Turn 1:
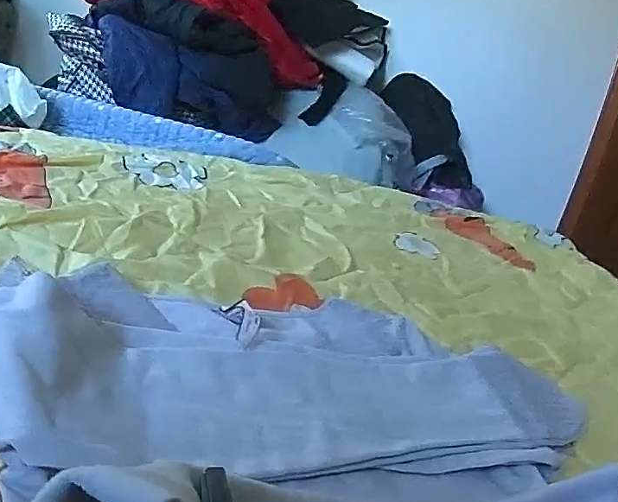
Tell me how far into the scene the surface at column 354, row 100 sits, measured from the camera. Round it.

Approx. 182 cm.

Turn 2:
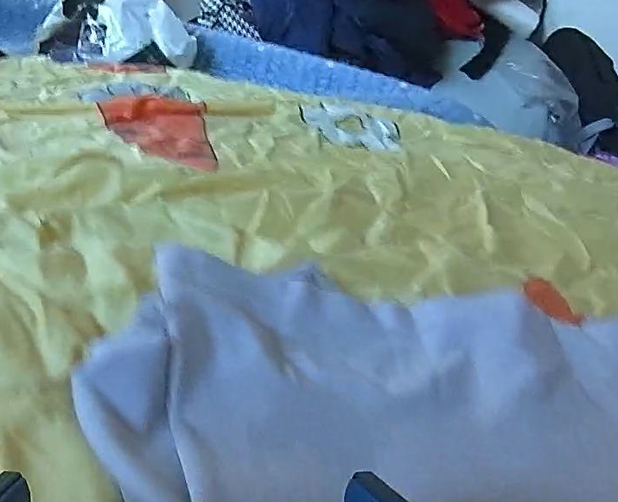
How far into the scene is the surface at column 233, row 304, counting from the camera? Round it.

Approx. 26 cm.

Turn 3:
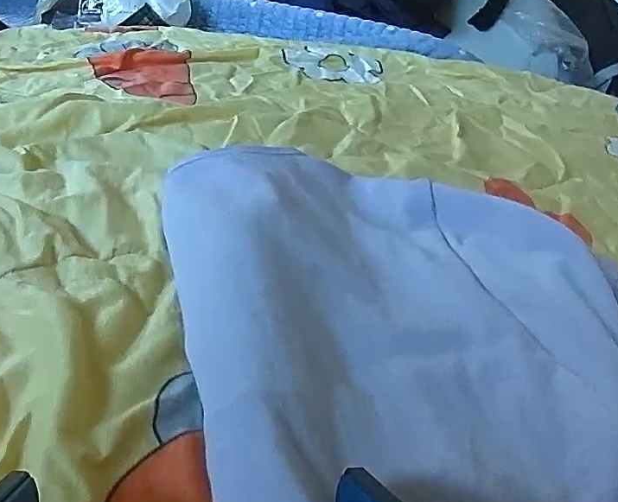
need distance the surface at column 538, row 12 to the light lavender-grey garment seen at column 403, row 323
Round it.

Approx. 158 cm.

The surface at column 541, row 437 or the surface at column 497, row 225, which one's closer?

The surface at column 541, row 437.

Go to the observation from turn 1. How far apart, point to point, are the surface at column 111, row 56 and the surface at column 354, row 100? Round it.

Approx. 70 cm.

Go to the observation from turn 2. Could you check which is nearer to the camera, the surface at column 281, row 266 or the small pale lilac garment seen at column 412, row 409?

The small pale lilac garment seen at column 412, row 409.

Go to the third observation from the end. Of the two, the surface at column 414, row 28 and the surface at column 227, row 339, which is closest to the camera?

The surface at column 227, row 339.

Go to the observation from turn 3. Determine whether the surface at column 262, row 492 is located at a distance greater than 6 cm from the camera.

Yes.

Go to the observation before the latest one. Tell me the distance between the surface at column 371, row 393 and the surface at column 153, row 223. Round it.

Approx. 15 cm.

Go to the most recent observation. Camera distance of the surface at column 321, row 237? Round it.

Approx. 26 cm.

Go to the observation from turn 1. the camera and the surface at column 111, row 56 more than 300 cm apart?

No.

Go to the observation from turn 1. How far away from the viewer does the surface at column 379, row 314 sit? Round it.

Approx. 50 cm.

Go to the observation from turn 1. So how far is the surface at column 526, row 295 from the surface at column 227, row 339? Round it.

Approx. 40 cm.

